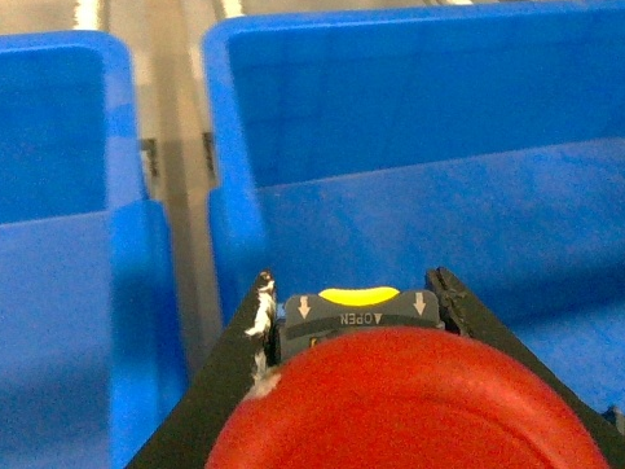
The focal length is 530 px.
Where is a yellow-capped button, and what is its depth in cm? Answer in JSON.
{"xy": [366, 297], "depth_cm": 9.6}
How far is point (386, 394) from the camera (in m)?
0.064
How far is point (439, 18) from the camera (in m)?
0.333
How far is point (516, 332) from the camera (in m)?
0.380
